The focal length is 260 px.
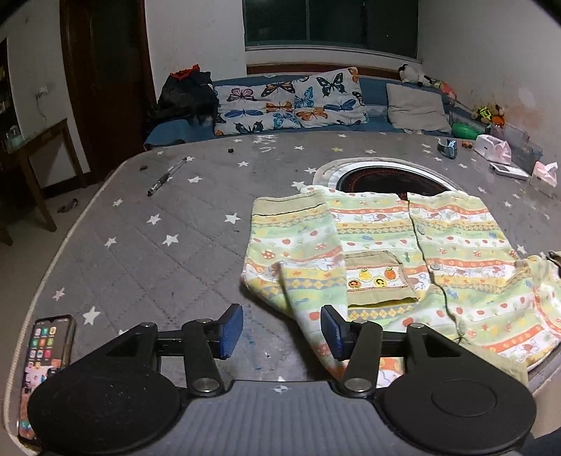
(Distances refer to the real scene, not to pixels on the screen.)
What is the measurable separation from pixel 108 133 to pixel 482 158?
2721 mm

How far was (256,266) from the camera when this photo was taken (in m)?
0.275

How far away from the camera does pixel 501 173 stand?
0.492 meters

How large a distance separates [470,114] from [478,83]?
385 mm

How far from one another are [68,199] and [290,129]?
227.8 centimetres

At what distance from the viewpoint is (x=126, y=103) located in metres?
1.764

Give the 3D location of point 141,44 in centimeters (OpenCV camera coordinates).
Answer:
(-116.3, -167.1, 141.4)

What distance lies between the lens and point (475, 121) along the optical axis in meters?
1.630

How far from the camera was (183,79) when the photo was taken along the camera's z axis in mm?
1509

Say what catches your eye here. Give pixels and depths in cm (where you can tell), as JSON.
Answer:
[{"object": "small patterned garment", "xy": [403, 260], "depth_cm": 28.1}, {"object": "phone", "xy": [42, 361]}, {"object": "grey star-print table", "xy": [168, 225], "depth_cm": 35.6}, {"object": "pen", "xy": [167, 175], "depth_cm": 47.0}, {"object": "round inset burner", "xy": [389, 177], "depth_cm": 45.6}]

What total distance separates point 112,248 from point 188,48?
208.1 cm

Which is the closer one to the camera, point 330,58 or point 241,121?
point 241,121

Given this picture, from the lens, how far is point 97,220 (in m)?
0.377

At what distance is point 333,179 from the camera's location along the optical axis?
443mm

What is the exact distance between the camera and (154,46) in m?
1.460

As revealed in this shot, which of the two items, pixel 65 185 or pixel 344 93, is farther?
pixel 65 185

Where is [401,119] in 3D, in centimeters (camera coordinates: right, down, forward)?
(101.6, -108.2, 186.6)
